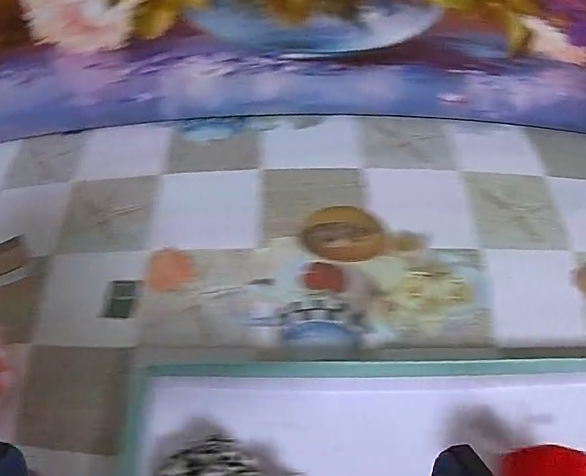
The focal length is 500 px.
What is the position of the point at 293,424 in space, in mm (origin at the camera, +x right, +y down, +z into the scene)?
(1, 90, 228)

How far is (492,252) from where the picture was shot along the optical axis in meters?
0.285

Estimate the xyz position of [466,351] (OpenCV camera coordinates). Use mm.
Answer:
(95, 58, 251)

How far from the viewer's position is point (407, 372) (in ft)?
0.733

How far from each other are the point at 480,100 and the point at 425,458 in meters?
0.251

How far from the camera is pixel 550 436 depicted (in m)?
0.221

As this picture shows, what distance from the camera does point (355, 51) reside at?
1.055ft

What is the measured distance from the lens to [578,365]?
8.68 inches

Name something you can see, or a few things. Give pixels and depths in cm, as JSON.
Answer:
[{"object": "white tray", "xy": [378, 366], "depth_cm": 22.1}]

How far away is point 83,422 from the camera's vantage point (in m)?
0.231

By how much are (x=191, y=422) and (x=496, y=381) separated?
15.7cm

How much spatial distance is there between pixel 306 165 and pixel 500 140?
147 millimetres

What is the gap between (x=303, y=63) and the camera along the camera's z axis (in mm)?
327

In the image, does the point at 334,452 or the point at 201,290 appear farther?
the point at 201,290

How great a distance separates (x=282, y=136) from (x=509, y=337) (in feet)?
0.649

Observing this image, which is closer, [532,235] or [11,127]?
[532,235]

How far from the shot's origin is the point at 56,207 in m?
0.315
